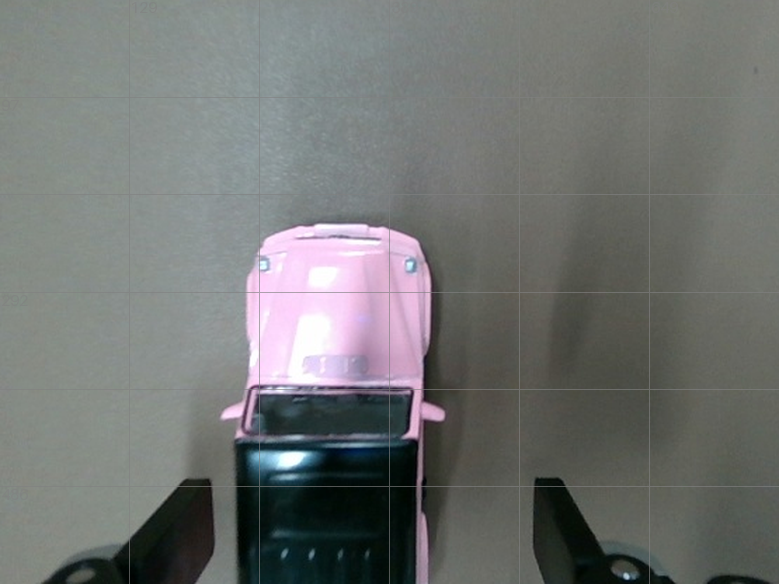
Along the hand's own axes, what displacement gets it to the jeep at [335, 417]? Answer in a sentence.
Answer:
The move is 0.008 m left, 0.032 m up and 0.028 m back.
